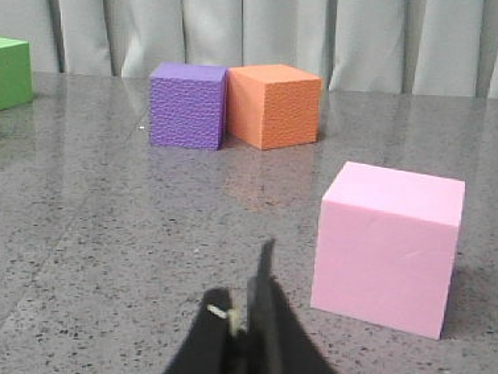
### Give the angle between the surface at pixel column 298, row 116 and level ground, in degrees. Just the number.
89

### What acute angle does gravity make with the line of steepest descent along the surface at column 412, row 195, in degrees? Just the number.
89

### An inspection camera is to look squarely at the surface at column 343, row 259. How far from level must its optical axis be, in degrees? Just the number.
1

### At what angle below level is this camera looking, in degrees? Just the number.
22

